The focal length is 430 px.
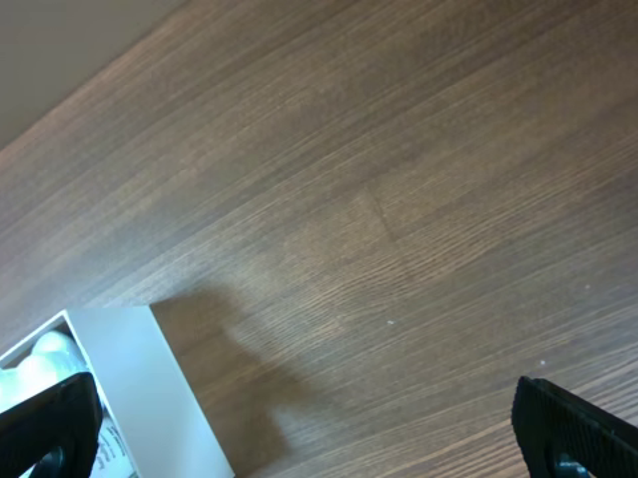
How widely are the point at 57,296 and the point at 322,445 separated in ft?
1.065

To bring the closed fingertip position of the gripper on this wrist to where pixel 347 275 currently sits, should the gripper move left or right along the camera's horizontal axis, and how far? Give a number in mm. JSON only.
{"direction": "right", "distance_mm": 26}

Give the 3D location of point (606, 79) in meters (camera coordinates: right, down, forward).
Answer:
(0.232, -0.129, 0.344)

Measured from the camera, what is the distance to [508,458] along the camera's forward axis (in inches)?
13.08

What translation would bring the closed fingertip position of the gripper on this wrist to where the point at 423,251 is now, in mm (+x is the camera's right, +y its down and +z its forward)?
(89, -24, 272)

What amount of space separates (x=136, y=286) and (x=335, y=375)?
0.224 meters

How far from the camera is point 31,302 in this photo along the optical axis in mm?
477

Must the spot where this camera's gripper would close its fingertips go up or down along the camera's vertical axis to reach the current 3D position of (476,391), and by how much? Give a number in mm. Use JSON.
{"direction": "down", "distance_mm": 87}

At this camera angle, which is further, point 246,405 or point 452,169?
point 246,405

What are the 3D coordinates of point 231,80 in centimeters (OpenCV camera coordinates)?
(-8.9, -16.2, 43.8)

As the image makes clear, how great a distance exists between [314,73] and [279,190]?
0.387 ft

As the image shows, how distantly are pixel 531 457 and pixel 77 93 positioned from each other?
1.832 ft

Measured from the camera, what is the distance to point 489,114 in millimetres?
365

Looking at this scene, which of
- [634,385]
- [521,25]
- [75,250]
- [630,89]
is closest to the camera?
[634,385]

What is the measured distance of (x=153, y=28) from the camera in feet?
1.543

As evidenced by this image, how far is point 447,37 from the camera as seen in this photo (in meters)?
0.383

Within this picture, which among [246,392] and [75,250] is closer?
[246,392]

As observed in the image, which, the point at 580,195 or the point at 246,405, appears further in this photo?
the point at 246,405

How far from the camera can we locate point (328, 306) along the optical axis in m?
0.384

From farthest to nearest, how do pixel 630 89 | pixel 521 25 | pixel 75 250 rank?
1. pixel 75 250
2. pixel 521 25
3. pixel 630 89

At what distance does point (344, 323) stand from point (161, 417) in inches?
6.78

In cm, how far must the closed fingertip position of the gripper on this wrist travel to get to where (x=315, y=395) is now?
30.2

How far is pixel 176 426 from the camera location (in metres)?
0.365

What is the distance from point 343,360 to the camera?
376 mm

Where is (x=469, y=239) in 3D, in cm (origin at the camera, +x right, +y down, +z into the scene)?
(12.5, 0.0, 35.8)

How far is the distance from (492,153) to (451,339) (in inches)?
6.25

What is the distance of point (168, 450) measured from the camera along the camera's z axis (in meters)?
0.341
